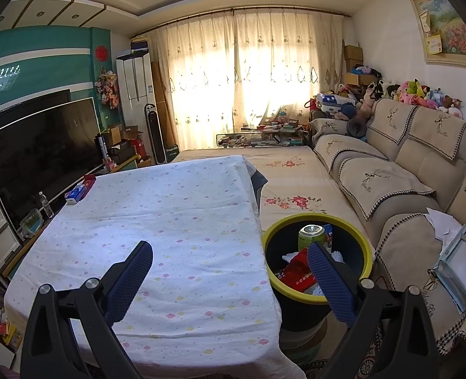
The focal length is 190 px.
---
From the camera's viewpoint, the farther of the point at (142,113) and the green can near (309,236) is the point at (142,113).
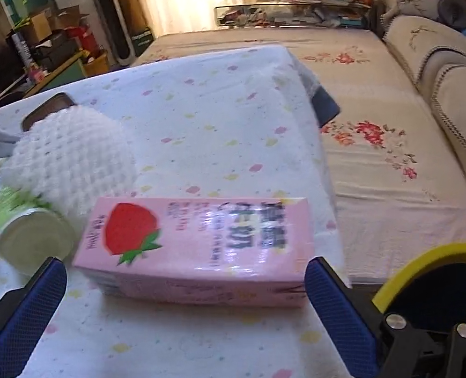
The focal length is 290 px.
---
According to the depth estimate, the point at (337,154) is 1.0 metres from the camera.
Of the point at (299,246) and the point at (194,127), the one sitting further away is the point at (194,127).
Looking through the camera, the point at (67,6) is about 1.8 metres away.
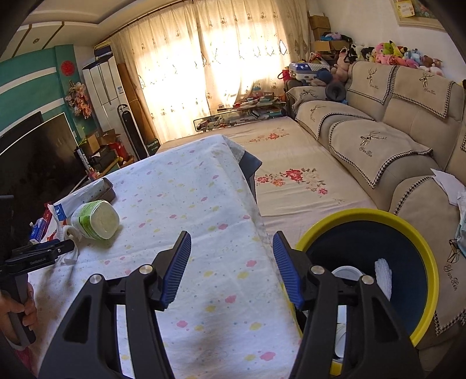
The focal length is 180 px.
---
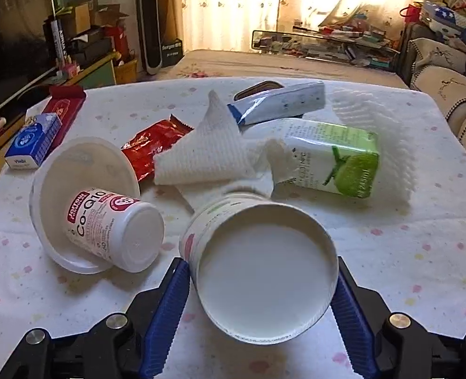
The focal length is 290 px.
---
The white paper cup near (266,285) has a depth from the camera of 0.1 metres.
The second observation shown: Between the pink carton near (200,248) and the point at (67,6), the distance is 2.6 metres.
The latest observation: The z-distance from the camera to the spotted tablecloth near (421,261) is 0.2 metres.
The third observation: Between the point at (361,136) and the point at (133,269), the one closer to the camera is the point at (133,269).
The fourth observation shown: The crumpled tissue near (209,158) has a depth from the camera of 0.2 metres.
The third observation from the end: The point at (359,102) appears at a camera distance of 1.2 metres.
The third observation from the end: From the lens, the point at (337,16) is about 1.9 metres away.
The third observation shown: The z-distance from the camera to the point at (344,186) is 0.9 metres.
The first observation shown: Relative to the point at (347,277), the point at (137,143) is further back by 2.2 metres.
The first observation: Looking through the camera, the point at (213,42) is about 2.2 metres away.
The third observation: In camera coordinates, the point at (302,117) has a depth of 1.6 metres.
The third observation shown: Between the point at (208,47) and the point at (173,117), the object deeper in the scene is the point at (173,117).
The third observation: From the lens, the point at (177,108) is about 2.5 metres away.
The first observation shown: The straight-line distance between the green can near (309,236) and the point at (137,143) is 2.5 metres.
